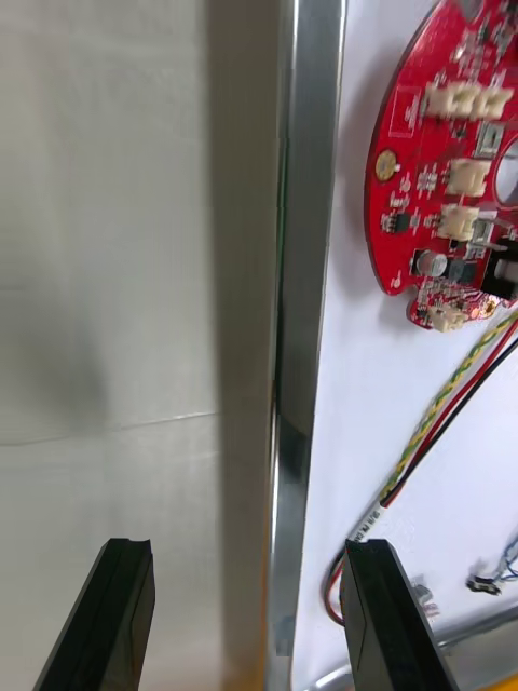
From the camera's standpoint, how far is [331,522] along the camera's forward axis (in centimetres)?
17.4

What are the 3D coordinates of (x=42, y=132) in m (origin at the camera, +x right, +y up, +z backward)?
(-0.043, 0.044, -0.088)

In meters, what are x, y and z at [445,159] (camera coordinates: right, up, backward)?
(0.051, 0.048, -0.109)

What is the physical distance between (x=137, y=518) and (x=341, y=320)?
9.3 centimetres

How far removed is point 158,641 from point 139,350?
129mm

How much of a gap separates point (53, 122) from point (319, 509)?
0.153m

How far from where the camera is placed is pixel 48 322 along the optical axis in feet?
0.343

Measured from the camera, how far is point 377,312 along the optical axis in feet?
0.448

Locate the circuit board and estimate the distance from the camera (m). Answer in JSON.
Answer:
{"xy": [433, 162], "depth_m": 0.109}

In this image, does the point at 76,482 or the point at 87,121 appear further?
the point at 76,482

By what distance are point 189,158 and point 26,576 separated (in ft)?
0.445

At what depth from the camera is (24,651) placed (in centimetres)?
14.8

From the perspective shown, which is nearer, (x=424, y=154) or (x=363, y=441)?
(x=424, y=154)

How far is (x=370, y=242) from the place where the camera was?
114 mm

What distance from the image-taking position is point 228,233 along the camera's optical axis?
0.362 feet

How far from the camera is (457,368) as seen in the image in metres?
0.159

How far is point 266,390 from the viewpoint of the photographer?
5.33 inches

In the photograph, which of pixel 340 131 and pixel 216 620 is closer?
pixel 340 131
